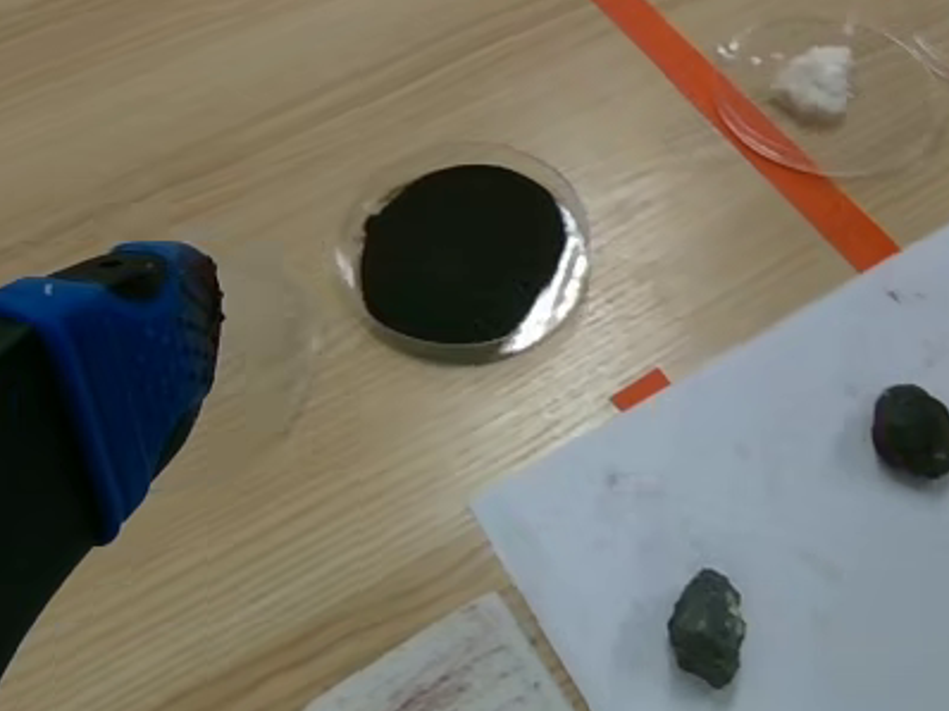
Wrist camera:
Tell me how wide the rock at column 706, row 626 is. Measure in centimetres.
Roughly 1.8 cm

